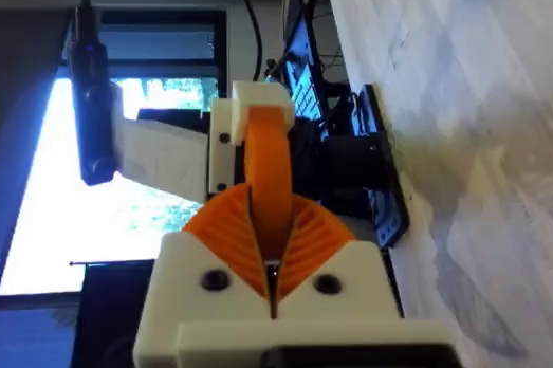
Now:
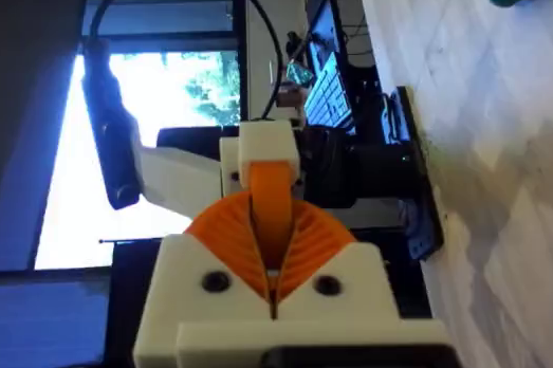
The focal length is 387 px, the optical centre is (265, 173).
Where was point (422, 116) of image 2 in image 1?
[387, 109]
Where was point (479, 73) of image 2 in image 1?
[436, 57]
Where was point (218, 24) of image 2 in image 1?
[200, 53]
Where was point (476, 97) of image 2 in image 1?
[434, 80]
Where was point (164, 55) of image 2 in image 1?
[147, 84]
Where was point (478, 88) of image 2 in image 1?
[435, 71]
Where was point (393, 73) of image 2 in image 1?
[362, 73]
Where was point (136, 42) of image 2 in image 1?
[122, 68]
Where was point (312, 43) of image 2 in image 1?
[289, 62]
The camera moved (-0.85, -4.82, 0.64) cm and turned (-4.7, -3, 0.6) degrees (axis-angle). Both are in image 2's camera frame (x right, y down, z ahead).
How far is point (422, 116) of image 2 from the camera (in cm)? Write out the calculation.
Same point in image 1: (387, 109)
Lens distortion: small
Corrected for the turn = (387, 109) rotated by (4.7, 3, -0.6) degrees = (411, 73)
Parallax in y = 73 - 116 = -43 px
Pixels from centre = 73 - 173 = -100 px
Depth = (focal length × move down - pixels from centre × move ahead) / parallax = (387 × (-4.82) - (-100) × 0.64) / (-43) = (-1865.34 - (-64)) / (-43) = -1801.34 / (-43) = 41.9 cm
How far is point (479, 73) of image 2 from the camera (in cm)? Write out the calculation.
Same point in image 1: (436, 57)
Lens distortion: small
Corrected for the turn = (436, 57) rotated by (4.7, 3, -0.6) degrees = (465, 16)
Parallax in y = 16 - 73 = -57 px
Pixels from centre = 16 - 173 = -157 px
Depth = (focal length × move down - pixels from centre × move ahead) / parallax = (387 × (-4.82) - (-157) × 0.64) / (-57) = (-1865.34 - (-100.48)) / (-57) = -1764.86 / (-57) = 31.0 cm
